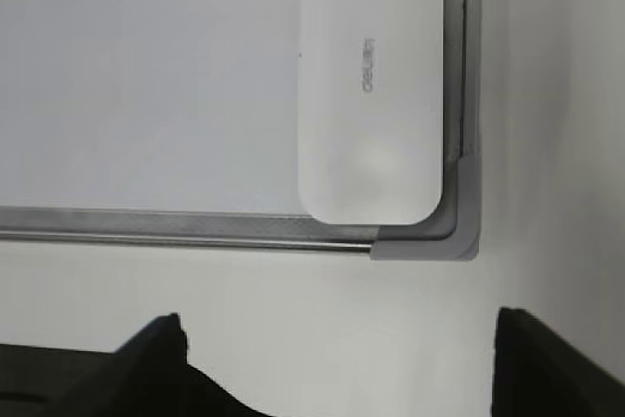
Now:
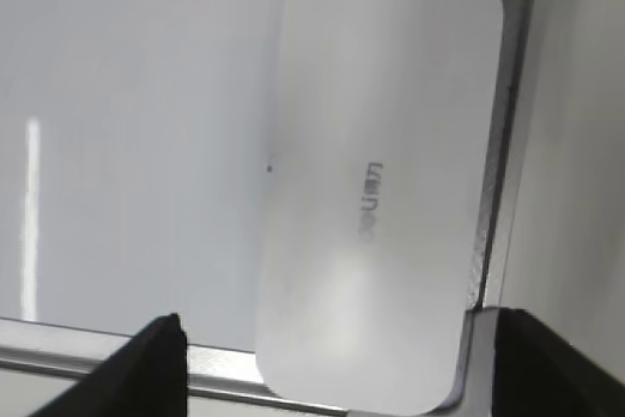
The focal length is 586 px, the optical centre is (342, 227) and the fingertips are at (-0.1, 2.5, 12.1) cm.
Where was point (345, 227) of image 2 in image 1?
[352, 84]
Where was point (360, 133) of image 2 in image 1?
[356, 18]
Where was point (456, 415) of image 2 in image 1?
[452, 240]
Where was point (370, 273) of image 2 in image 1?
[373, 117]
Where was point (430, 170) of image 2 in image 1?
[408, 38]
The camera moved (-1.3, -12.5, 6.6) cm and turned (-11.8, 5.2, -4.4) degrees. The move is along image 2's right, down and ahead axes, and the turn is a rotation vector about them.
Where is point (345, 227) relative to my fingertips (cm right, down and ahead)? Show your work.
Same point in image 1: (352, 84)
Lens distortion: small
Without the rotation = (352, 84) rotated by (11.8, -5.2, 4.4) degrees = (314, -54)
Disparity in y = -54 - 227 = -281 px
Pixels from centre = -54 - 227 = -281 px
Depth = (focal length · move down - pixels from centre · move ahead) / disparity = (586 · (-12.5) - (-281) · 6.6) / (-281) = (-7325 - (-1854.6)) / (-281) = -5470.4 / (-281) = 19.5 cm
Right of the camera = (x - centre x) · depth / focal length = (345 - 342) · 19.5 / 586 = 0.1 cm
Down from the camera = (y - centre y) · depth / focal length = (227 - 227) · 19.5 / 586 = 0.0 cm
From the fingertips = (right, down, depth) - fingertips = (0.1, 0.0, 19.5) - (-0.1, 2.5, 12.1) = (0.2, -2.5, 7.4) cm
Between the fingers? no
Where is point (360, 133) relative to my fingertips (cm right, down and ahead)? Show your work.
Same point in image 1: (356, 18)
Lens distortion: small
Without the rotation = (356, 18) rotated by (11.8, -5.2, 4.4) degrees = (324, -131)
Disparity in y = -131 - 133 = -264 px
Pixels from centre = -131 - 227 = -358 px
Depth = (focal length · move down - pixels from centre · move ahead) / disparity = (586 · (-12.5) - (-358) · 6.6) / (-264) = (-7325 - (-2362.8)) / (-264) = -4962.2 / (-264) = 18.8 cm
Right of the camera = (x - centre x) · depth / focal length = (360 - 342) · 18.8 / 586 = 0.6 cm
Down from the camera = (y - centre y) · depth / focal length = (133 - 227) · 18.8 / 586 = -3.0 cm
From the fingertips = (right, down, depth) - fingertips = (0.6, -3.0, 18.8) - (-0.1, 2.5, 12.1) = (0.7, -5.5, 6.7) cm
Between the fingers? no
